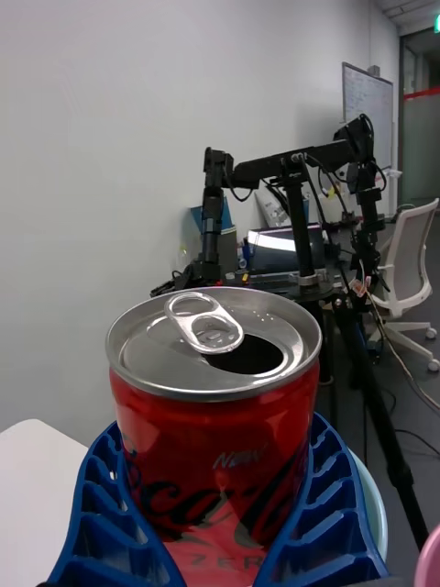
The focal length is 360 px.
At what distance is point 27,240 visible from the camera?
1.227 m

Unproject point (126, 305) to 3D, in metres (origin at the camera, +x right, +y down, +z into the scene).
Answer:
(-0.398, 0.042, 1.592)

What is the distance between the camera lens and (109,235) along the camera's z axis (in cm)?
149.6

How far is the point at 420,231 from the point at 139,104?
5.222 feet

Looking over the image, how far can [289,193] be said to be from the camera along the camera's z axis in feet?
2.320

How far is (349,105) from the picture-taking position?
113.22 inches

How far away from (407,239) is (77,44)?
5.746 feet

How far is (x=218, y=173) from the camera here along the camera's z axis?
692 millimetres

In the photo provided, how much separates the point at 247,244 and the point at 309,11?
87.23 inches

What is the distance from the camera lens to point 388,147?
3.919 meters

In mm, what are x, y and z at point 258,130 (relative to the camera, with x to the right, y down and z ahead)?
(272, -1079, 2334)

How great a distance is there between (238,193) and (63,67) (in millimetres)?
1162

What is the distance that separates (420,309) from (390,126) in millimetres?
2281

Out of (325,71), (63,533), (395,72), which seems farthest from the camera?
(395,72)

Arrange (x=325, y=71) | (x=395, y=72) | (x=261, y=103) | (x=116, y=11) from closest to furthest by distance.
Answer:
(x=116, y=11)
(x=261, y=103)
(x=325, y=71)
(x=395, y=72)

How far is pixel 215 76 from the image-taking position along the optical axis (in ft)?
6.421

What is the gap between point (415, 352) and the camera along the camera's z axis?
2.233 meters

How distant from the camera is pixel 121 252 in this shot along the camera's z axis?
1.550 metres

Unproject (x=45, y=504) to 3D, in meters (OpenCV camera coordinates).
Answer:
(-0.251, 0.307, 0.523)

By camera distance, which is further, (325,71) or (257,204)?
(325,71)

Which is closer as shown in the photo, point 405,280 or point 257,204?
point 405,280

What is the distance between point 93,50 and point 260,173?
1147 mm

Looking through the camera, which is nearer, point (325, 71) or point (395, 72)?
point (325, 71)
